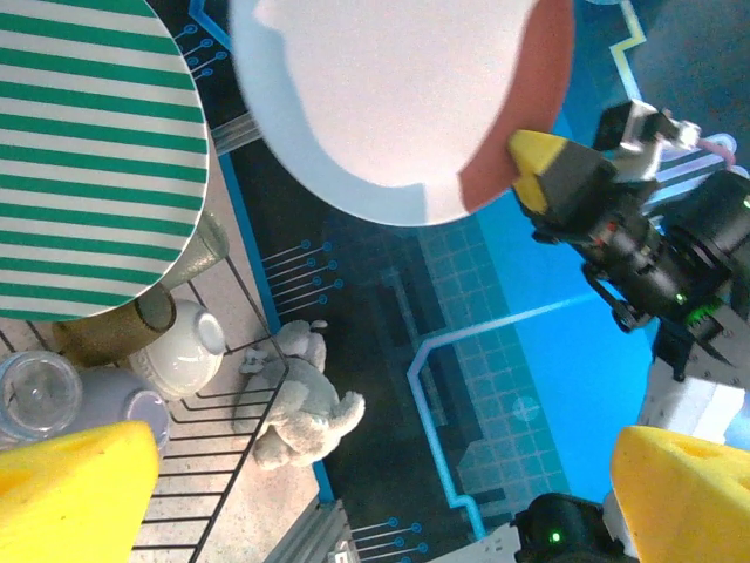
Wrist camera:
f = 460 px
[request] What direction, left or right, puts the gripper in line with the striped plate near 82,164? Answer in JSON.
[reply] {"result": "left"}
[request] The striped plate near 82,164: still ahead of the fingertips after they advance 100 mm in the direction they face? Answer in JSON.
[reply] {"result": true}
